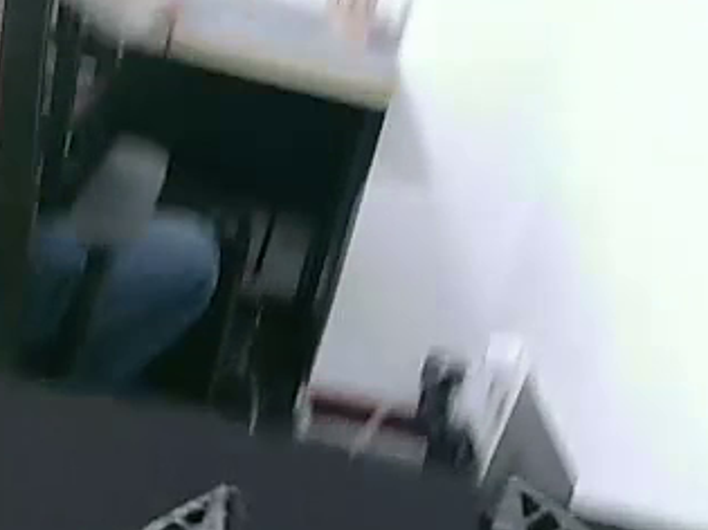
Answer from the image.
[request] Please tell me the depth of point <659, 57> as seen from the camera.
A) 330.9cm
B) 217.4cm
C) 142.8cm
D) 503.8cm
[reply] C
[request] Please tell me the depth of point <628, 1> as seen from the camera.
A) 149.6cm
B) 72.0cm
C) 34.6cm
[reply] A
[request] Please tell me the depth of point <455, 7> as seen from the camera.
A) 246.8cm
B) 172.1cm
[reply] B
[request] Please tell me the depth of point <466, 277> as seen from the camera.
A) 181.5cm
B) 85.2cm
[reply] A
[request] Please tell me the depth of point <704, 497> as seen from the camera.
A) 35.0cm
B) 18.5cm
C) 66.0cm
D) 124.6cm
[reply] D
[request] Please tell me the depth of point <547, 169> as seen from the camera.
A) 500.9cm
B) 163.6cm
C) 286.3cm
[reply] B
